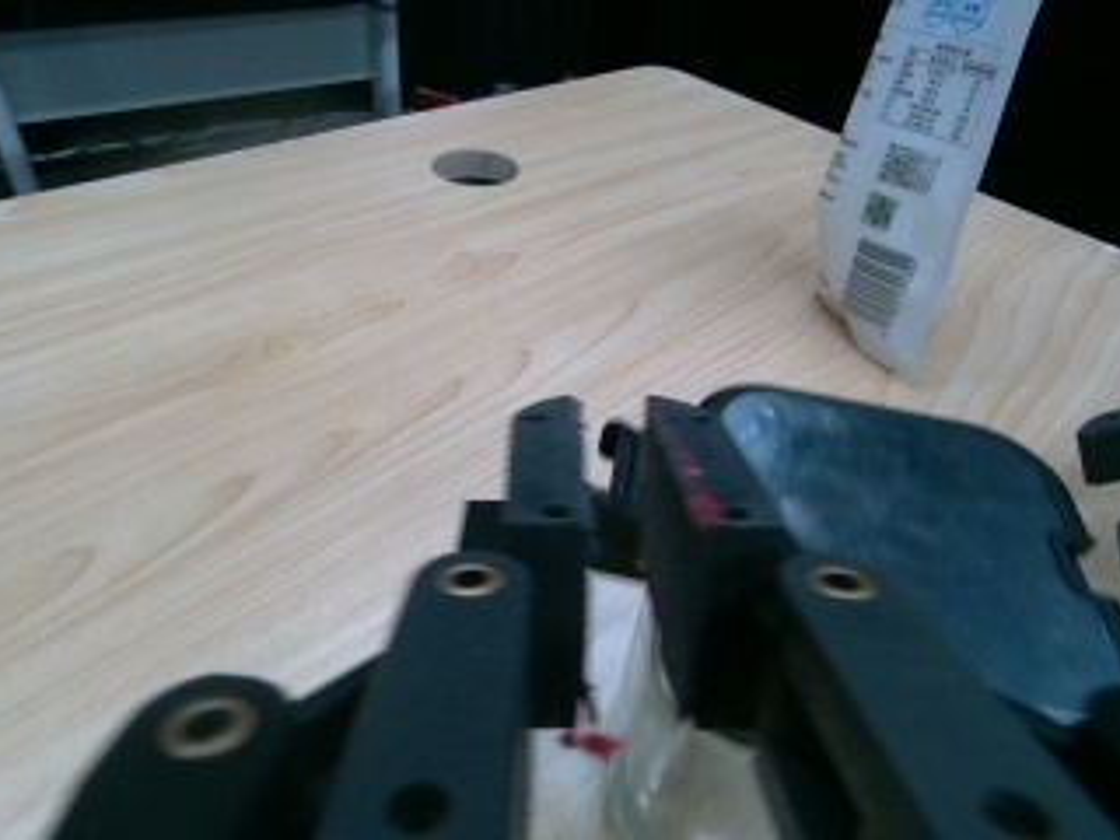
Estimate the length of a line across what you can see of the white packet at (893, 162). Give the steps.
Actual size ~ 5.5 cm
Edges: (840, 145), (973, 189)
Size in pixels = sqrt((973 - 840)**2 + (189 - 145)**2) = 140 px
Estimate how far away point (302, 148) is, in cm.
43.1
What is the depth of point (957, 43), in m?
0.265
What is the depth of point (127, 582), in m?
0.212
